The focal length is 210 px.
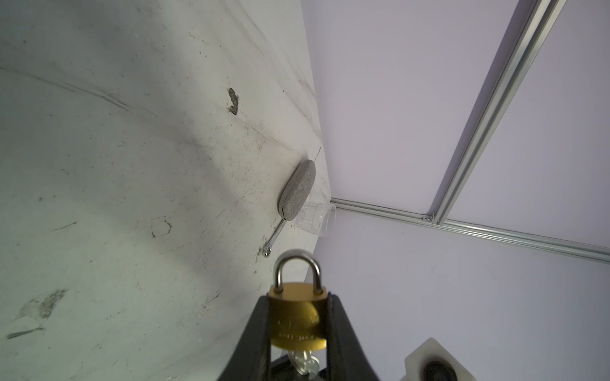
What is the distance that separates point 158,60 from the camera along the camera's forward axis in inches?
7.66

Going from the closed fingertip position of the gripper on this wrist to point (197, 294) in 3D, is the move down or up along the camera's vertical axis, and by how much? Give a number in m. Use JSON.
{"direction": "down", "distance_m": 0.079}

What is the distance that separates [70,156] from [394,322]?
0.79 m

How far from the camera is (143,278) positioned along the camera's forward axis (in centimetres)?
21.1

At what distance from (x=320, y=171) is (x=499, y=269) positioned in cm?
61.9

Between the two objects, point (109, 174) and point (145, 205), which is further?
point (145, 205)

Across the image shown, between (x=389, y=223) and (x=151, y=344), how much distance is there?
77.5 cm

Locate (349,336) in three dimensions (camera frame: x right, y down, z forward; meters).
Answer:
(0.016, 0.045, 0.069)

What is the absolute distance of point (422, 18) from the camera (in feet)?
1.28

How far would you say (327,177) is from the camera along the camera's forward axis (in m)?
0.77

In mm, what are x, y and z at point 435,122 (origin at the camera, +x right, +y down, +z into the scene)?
(330, -148, 520)

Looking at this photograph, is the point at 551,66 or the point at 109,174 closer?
the point at 109,174

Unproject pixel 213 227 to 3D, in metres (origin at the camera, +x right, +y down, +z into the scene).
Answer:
(-0.115, 0.050, 0.289)

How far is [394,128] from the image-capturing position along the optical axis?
0.57 meters

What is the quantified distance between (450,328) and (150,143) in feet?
2.69

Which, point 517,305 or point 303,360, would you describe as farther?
point 517,305

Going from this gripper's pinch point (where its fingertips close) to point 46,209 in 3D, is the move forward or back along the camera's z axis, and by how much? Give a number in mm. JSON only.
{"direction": "forward", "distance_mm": 50}

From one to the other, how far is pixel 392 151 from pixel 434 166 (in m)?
0.12

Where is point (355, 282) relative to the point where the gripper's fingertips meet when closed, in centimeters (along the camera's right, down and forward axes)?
(19.3, 25.3, 64.3)

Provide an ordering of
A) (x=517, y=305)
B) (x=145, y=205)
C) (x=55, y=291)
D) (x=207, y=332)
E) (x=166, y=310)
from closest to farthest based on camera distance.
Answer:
(x=55, y=291) < (x=145, y=205) < (x=166, y=310) < (x=207, y=332) < (x=517, y=305)

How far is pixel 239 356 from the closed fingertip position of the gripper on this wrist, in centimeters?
4.1

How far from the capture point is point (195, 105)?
23.7 centimetres

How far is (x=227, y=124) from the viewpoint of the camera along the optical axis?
28.5 centimetres

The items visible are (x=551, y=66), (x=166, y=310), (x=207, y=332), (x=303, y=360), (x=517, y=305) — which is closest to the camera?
(x=303, y=360)

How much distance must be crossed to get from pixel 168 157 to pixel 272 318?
7.79 inches

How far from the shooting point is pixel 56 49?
0.14 meters

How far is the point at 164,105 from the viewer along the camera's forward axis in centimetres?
20.6
